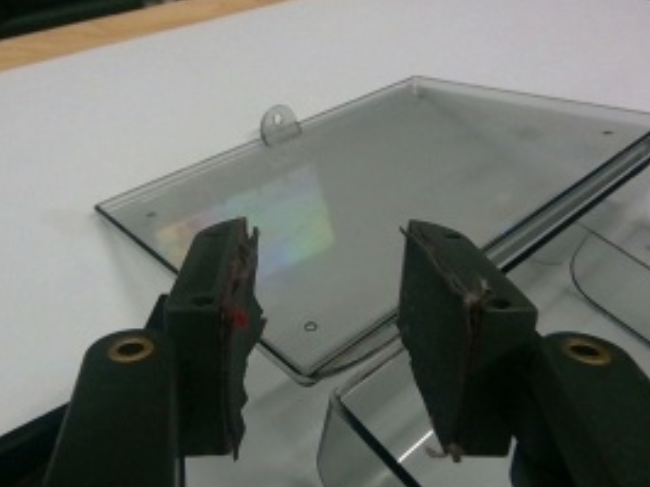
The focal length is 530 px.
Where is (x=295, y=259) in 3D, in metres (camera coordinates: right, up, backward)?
(-0.011, -0.006, -0.194)

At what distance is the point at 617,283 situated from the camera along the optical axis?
7.97 inches

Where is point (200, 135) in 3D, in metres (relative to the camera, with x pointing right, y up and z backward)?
(-0.058, 0.050, -0.240)

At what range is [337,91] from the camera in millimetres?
282

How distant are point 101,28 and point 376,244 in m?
0.249

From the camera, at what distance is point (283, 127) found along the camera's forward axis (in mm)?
246

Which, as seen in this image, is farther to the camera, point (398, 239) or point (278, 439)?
point (398, 239)

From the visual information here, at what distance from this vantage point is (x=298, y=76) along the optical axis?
0.944 ft

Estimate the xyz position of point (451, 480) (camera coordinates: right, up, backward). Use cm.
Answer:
(3.3, -6.3, -14.3)

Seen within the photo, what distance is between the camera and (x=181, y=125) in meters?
0.243

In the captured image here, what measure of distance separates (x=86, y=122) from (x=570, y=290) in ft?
0.704

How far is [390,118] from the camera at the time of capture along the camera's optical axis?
268mm

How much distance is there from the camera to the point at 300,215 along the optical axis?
21.1 cm

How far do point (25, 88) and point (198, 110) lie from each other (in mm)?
88

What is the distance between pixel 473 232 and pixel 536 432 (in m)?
0.150

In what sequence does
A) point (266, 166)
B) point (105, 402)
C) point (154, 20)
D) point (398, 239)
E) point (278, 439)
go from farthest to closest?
point (154, 20) > point (266, 166) > point (398, 239) > point (278, 439) > point (105, 402)

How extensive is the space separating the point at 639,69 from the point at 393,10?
0.156 metres

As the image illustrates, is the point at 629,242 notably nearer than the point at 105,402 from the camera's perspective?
No

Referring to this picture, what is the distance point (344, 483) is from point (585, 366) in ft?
0.230

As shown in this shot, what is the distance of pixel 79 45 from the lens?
31.0cm

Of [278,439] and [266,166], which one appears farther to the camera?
[266,166]

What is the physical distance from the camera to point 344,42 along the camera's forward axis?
322 millimetres

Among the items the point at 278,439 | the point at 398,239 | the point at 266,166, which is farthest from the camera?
the point at 266,166
